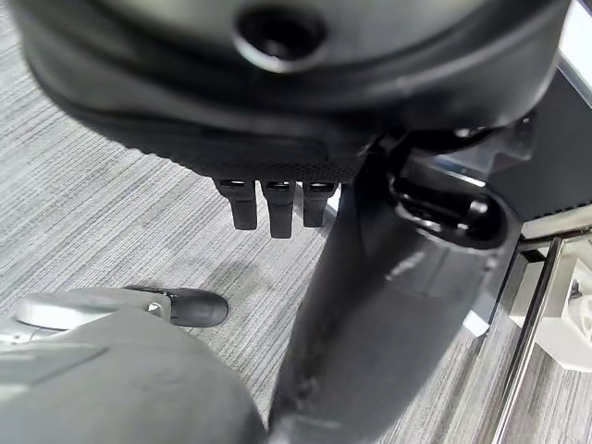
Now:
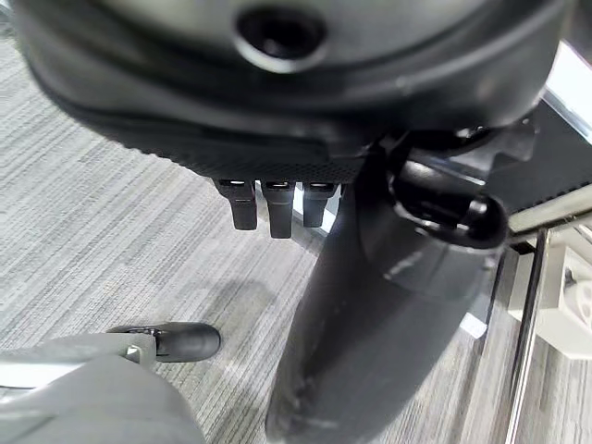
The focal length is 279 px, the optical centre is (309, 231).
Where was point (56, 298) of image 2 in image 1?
[74, 252]
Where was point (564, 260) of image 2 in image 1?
[573, 272]
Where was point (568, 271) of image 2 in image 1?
[575, 283]
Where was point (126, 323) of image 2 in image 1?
[139, 283]
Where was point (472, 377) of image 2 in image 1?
[466, 375]
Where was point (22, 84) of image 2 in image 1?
hidden
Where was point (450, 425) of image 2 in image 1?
[439, 417]
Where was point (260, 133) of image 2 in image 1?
on the gripper
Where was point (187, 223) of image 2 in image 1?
[205, 193]
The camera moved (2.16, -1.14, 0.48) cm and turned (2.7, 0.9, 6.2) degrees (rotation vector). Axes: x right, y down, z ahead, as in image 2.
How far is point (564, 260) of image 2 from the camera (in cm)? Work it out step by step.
In image 1: (573, 272)
Lens distortion: small
Without the rotation = (573, 272) rotated by (-2.7, -0.9, -6.2) degrees = (570, 256)
Disparity in x = 570 - 564 = 6 px, too small to triangulate
Estimated depth: about 76.9 cm
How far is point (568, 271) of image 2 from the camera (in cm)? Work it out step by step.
In image 1: (575, 283)
Lens distortion: small
Without the rotation = (575, 283) rotated by (-2.7, -0.9, -6.2) degrees = (573, 267)
Disparity in x = 573 - 568 = 5 px, too small to triangulate
Estimated depth: about 76.4 cm
